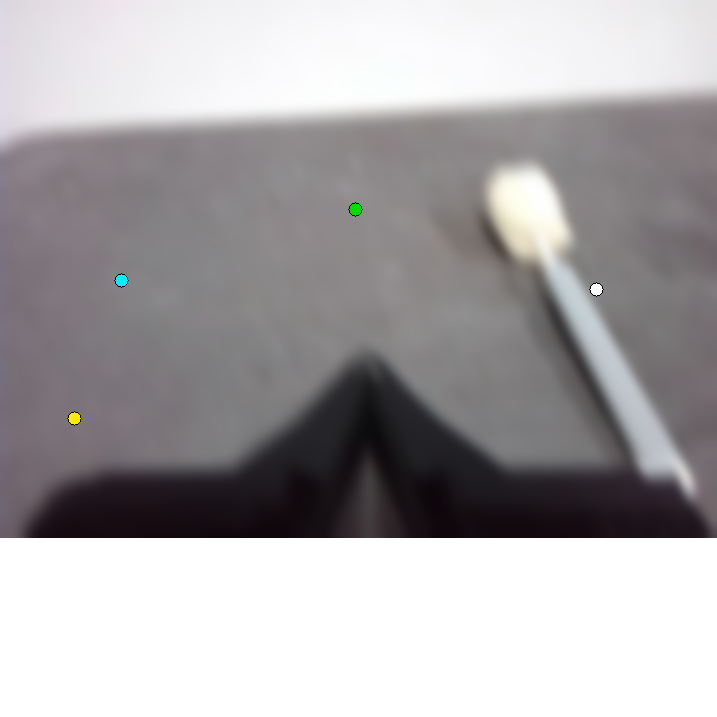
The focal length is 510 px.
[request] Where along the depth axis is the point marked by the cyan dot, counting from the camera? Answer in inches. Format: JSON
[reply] {"value_in": 15.2}
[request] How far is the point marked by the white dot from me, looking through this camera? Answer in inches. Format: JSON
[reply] {"value_in": 14.5}
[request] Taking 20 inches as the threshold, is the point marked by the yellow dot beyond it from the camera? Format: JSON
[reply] {"value": false}
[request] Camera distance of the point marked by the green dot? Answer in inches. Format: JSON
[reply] {"value_in": 19.2}
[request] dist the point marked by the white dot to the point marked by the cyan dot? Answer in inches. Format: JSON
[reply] {"value_in": 13.8}
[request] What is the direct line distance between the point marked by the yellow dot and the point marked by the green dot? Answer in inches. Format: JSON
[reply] {"value_in": 11.5}
